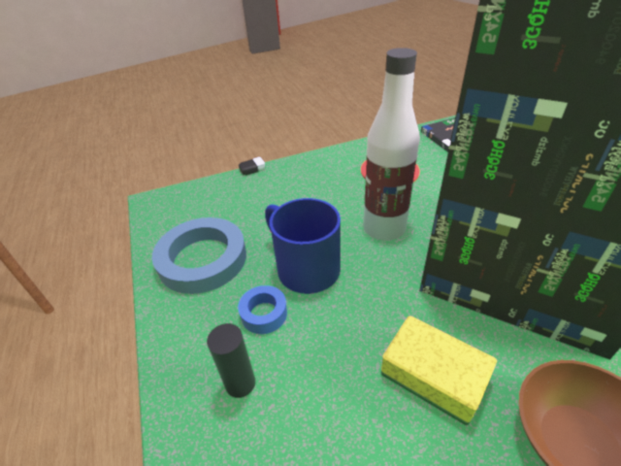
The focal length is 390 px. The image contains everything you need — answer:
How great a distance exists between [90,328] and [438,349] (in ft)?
3.869

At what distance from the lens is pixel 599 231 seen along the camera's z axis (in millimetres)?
312

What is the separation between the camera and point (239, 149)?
1.979 meters

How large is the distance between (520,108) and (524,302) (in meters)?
0.202

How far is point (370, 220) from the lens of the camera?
51.8 centimetres

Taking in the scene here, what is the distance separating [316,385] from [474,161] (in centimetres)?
25.2

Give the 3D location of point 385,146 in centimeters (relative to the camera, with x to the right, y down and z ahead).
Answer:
(8.4, -9.7, 43.5)

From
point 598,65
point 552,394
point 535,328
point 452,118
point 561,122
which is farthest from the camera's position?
point 452,118

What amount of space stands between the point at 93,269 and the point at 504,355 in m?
1.401

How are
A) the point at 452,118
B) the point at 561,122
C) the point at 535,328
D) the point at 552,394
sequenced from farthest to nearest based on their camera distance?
1. the point at 452,118
2. the point at 535,328
3. the point at 552,394
4. the point at 561,122

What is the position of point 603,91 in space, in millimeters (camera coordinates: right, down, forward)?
(191, -92, 255)

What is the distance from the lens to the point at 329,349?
0.408 metres

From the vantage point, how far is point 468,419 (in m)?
0.337

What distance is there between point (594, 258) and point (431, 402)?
0.612 feet

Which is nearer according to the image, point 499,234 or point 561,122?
point 561,122

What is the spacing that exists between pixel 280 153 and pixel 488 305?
161.7 cm

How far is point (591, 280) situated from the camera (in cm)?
34.1

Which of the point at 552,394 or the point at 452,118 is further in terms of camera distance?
the point at 452,118

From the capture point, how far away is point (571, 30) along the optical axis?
0.244 metres

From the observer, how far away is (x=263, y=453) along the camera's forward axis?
337 millimetres

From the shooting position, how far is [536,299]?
1.255 feet

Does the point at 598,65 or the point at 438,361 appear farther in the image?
the point at 438,361

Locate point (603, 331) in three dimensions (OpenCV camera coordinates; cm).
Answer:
(27.4, 9.2, 36.7)
